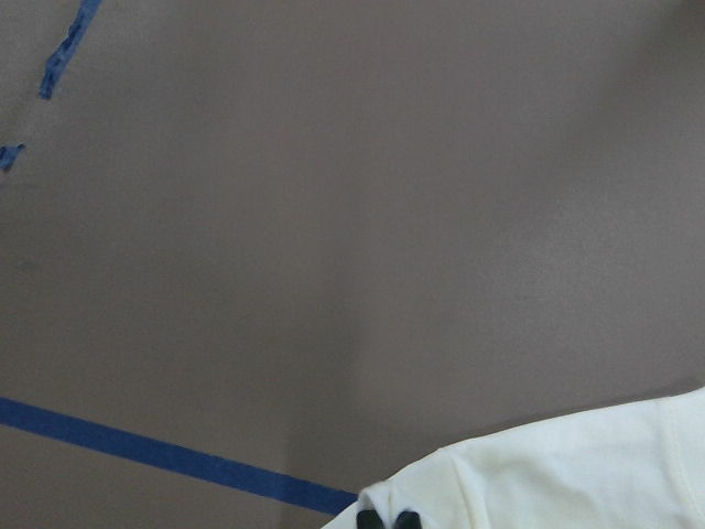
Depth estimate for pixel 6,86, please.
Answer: roughly 25.8 centimeters
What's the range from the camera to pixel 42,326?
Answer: roughly 22.3 centimeters
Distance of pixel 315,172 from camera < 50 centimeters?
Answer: yes
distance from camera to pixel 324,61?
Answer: roughly 28.1 centimeters
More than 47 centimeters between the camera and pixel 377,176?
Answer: no
